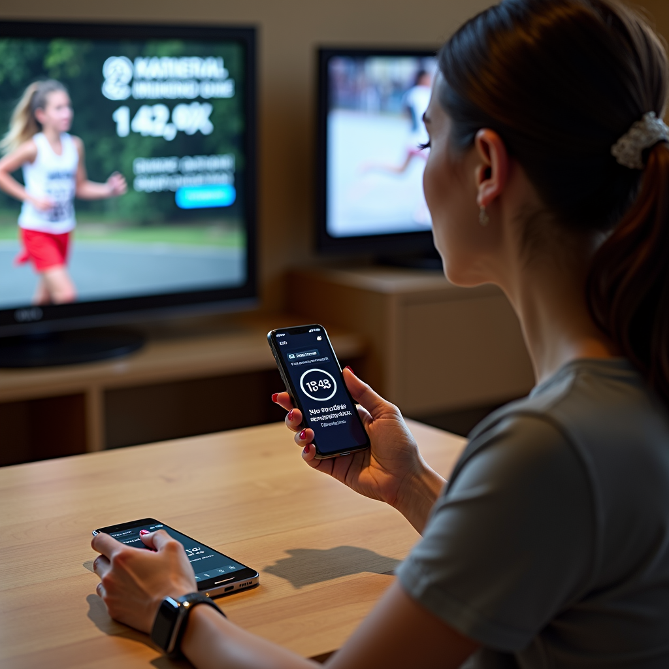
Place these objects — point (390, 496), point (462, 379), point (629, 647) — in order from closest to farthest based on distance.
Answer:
point (629, 647) < point (390, 496) < point (462, 379)

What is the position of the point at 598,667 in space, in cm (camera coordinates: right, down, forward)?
(21, 27, 77)

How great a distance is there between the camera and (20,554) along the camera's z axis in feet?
3.70

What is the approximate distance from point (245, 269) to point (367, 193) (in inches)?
20.2

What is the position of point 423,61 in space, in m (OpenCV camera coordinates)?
(0.30, -0.93, 3.21)

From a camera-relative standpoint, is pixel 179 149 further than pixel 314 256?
No

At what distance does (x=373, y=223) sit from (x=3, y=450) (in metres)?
1.40

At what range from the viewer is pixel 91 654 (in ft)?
2.99

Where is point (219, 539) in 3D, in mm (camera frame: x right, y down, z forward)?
(-143, 255, 1176)

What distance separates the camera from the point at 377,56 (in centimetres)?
310

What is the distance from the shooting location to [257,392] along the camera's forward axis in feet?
10.9

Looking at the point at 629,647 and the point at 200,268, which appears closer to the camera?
the point at 629,647

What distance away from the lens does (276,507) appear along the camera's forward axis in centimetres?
129

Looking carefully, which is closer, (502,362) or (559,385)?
(559,385)

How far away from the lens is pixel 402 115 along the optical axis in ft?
10.5

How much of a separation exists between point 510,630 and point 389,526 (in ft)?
1.71

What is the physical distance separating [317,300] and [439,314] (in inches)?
17.4

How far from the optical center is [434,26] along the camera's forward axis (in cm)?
346

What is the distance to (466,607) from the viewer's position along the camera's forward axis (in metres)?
0.72

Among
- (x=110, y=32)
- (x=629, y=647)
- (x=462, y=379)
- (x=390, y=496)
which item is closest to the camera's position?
(x=629, y=647)

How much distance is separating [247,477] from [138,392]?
1.76 metres

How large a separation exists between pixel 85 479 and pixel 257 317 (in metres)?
1.91

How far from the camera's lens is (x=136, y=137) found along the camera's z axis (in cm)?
275
